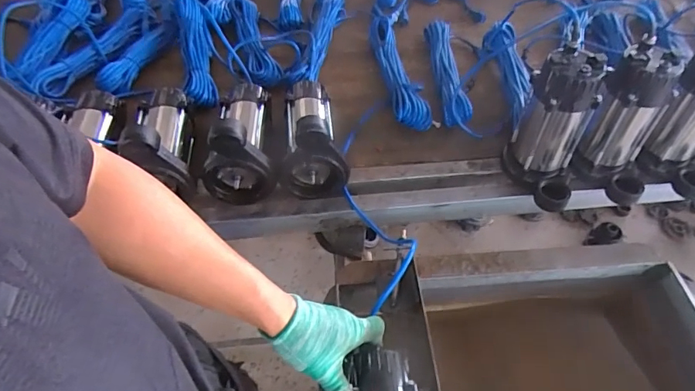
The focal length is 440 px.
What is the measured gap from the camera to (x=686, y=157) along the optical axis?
0.79 meters

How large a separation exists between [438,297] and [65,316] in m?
0.60

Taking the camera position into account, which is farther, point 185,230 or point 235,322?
point 235,322

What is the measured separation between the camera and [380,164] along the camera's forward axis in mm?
846

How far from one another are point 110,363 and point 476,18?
113.8 cm

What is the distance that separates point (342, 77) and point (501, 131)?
38.3cm

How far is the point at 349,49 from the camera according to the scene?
1116mm

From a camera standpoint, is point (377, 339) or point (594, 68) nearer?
point (377, 339)

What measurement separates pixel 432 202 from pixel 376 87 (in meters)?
0.32

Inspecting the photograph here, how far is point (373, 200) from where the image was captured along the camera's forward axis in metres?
0.80

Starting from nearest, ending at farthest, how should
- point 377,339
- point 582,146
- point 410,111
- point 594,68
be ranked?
point 377,339, point 594,68, point 582,146, point 410,111

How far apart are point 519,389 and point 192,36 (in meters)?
0.99

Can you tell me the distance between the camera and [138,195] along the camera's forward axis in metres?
0.42

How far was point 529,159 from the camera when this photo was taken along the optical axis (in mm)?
753

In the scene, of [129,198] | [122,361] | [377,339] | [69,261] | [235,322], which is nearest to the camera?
[69,261]

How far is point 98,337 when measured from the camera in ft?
0.89

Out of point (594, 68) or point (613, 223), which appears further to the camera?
point (613, 223)

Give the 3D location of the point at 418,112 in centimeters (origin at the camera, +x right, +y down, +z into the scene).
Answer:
(14.2, -16.5, 87.9)

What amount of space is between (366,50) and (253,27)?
10.69 inches

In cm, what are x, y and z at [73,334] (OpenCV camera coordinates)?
(-15.3, 7.7, 24.9)

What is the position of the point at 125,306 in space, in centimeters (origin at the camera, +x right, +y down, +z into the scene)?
(-15.4, 7.7, 31.1)

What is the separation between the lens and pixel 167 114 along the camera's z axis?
0.81 meters

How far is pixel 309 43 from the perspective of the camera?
1.05 meters
